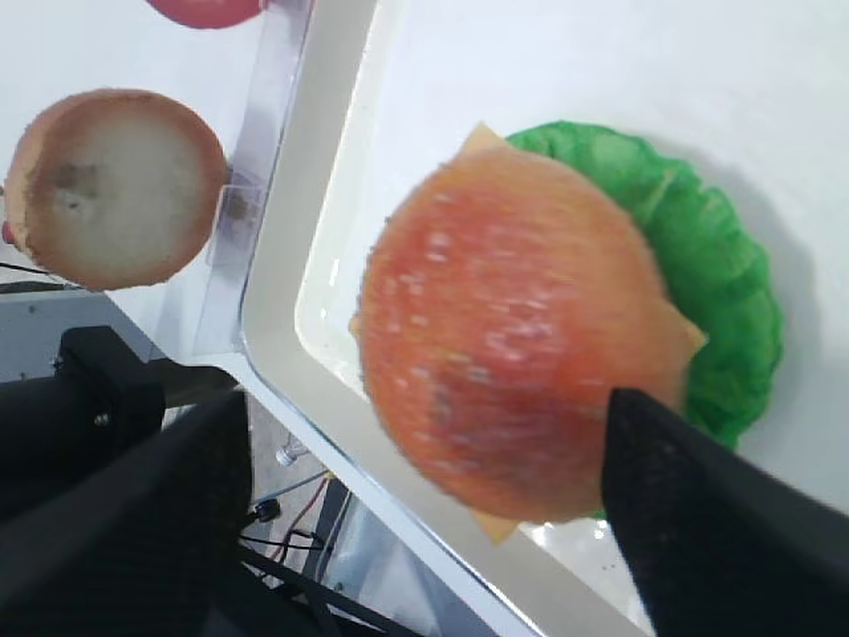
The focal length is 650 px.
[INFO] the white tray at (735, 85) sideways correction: 8.8 centimeters to the right
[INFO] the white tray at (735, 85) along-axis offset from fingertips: 8.8 centimeters
